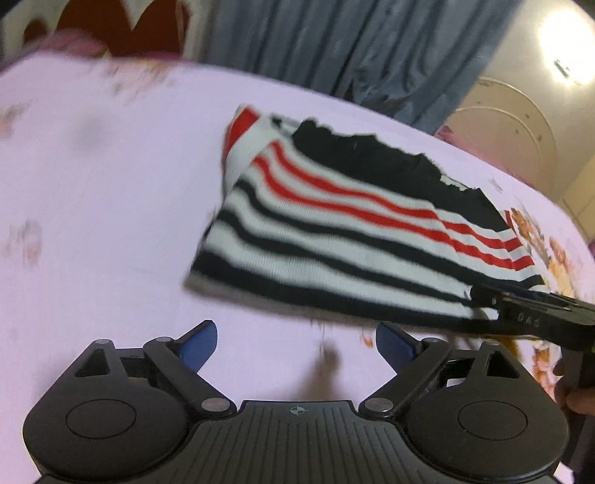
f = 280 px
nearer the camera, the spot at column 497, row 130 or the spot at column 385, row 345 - the spot at column 385, row 345
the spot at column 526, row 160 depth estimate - 1.571 meters
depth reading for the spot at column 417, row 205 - 0.284 meters
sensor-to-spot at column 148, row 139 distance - 0.237 meters
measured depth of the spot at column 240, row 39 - 1.058 meters
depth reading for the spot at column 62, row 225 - 0.153 meters
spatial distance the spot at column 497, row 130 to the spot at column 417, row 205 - 1.901 meters
